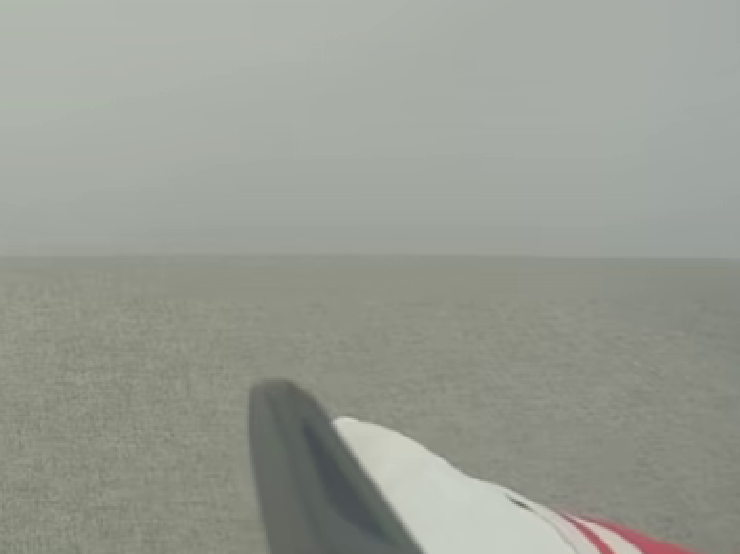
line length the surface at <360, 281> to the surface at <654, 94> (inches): 13
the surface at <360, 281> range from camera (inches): 18
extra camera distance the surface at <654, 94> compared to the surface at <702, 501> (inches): 14
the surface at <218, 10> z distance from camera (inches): 22
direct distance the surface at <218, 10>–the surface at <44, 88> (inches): 4
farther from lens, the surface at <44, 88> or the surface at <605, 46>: surface at <605, 46>
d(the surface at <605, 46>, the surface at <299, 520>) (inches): 25
